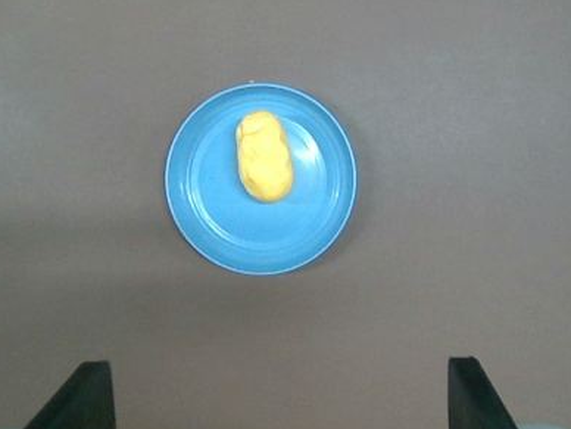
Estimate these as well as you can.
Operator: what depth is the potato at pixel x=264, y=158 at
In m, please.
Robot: 0.567 m
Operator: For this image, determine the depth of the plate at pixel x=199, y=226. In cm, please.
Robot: 61.3 cm
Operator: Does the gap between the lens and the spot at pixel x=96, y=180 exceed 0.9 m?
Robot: no
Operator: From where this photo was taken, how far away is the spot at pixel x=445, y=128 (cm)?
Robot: 59.9 cm
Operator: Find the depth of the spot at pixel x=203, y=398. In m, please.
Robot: 0.643 m
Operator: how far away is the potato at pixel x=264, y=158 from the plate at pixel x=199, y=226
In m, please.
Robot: 0.107 m
